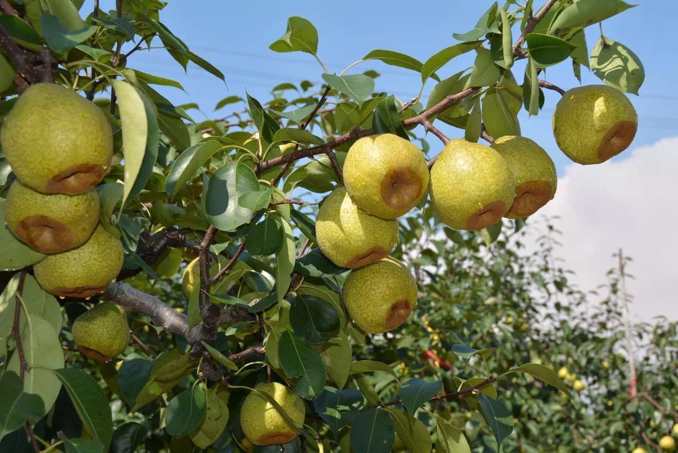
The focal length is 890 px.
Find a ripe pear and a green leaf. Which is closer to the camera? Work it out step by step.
Ripe pear: pixel (51, 218), depth ~ 73.9 cm
Green leaf: pixel (131, 131), depth ~ 66.9 cm
Comparison: 66.9 < 73.9
Closer: green leaf
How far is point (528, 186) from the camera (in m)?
0.771
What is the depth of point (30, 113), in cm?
67.0
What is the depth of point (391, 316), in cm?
85.5
